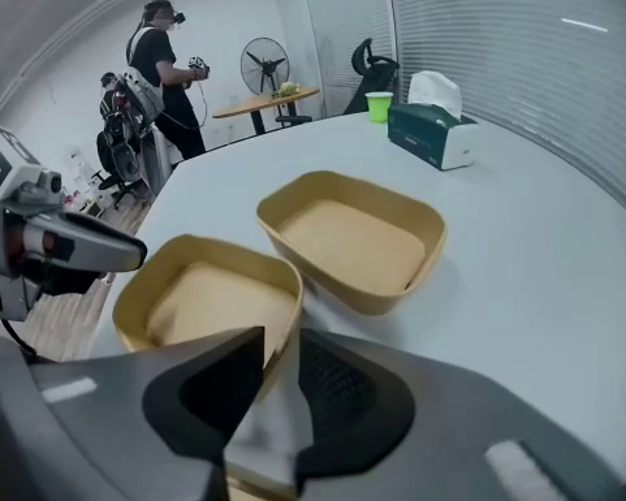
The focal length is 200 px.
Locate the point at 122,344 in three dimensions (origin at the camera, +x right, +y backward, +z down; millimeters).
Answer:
(-200, -145, 108)

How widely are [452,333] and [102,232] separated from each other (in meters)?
0.336

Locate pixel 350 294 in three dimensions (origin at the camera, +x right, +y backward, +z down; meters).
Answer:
(0.026, -0.137, 0.031)

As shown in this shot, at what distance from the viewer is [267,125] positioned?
2471 millimetres

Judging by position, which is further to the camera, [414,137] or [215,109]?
[215,109]

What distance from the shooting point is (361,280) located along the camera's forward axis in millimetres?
170

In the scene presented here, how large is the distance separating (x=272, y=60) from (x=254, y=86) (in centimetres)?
43.6

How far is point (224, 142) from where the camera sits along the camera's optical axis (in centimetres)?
260.8

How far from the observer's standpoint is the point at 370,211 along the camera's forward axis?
8.44 inches

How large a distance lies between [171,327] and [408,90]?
1.165m

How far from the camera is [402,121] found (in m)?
0.308

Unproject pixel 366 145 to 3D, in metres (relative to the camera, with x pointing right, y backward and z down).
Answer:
(0.115, -0.373, -0.215)

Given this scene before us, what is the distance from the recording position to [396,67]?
54.0 centimetres

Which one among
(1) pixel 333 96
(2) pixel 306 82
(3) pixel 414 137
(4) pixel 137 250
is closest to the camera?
(4) pixel 137 250

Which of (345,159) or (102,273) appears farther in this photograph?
(345,159)

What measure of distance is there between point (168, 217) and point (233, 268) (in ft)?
0.769

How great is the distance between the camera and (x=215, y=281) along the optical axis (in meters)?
0.171

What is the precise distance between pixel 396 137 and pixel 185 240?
40.4 centimetres

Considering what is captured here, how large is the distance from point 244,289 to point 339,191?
15.3 cm

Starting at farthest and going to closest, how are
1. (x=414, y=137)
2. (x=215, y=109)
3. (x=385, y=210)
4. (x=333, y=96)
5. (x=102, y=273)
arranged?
(x=215, y=109) > (x=333, y=96) > (x=414, y=137) > (x=385, y=210) > (x=102, y=273)

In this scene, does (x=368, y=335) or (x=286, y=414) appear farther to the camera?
(x=368, y=335)

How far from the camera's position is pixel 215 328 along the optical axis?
148mm

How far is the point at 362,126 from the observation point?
1.504ft
